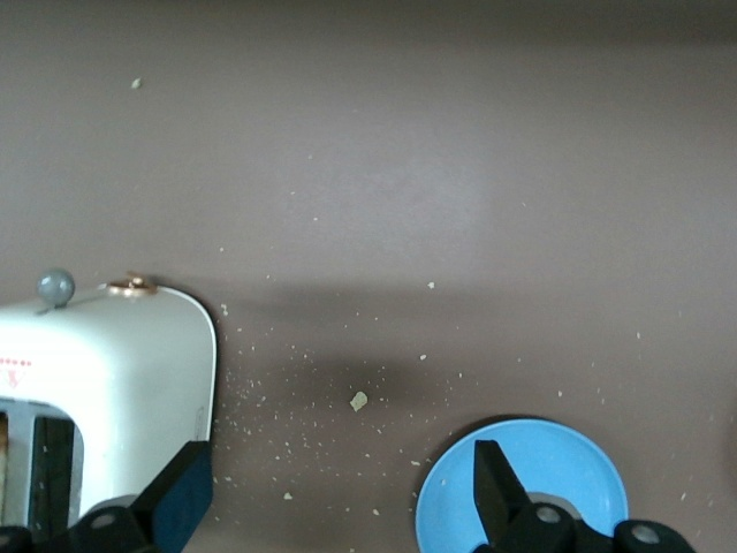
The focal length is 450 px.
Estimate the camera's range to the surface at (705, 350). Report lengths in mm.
approximately 421 millimetres
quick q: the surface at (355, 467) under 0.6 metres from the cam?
yes
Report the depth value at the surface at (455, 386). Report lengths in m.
approximately 0.429 metres
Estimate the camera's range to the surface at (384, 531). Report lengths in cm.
approximately 44.5 centimetres
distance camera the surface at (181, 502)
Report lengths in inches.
approximately 5.0 inches
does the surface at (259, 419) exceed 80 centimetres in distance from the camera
no
